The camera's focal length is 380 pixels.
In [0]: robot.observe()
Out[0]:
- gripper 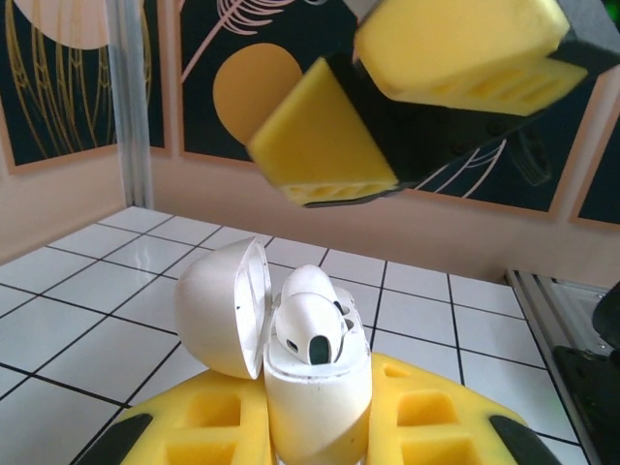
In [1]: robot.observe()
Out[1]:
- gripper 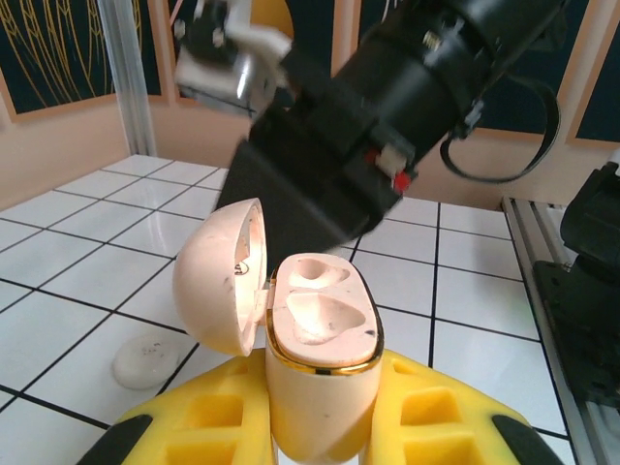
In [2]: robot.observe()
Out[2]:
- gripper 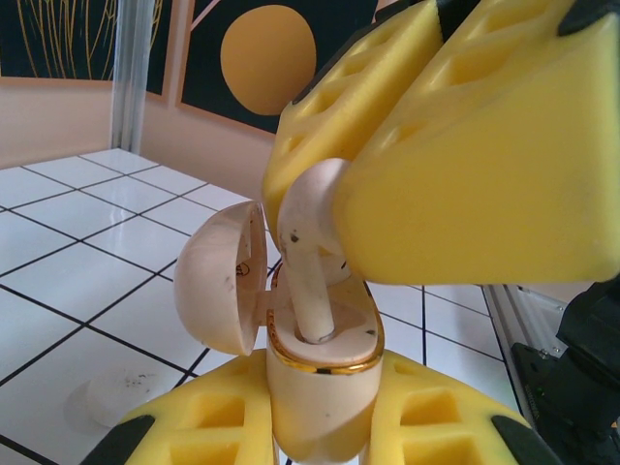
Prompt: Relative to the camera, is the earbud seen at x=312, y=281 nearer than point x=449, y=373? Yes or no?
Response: yes

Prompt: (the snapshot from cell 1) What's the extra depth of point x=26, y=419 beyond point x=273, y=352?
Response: Just about 0.205 metres.

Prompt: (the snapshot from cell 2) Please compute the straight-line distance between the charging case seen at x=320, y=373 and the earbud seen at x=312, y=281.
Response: The distance is about 0.015 metres.

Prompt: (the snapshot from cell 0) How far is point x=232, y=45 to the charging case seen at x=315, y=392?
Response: It's about 0.701 metres.

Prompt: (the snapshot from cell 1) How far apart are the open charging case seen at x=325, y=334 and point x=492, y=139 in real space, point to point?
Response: They're about 0.647 metres apart.

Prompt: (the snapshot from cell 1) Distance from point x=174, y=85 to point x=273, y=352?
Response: That's roughly 0.796 metres.

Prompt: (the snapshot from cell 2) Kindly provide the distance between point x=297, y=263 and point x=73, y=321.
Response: Best guess: 0.333 metres.

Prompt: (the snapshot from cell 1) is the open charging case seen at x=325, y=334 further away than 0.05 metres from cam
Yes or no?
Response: yes

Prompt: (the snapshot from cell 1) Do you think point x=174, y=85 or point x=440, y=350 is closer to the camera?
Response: I'd say point x=440, y=350.

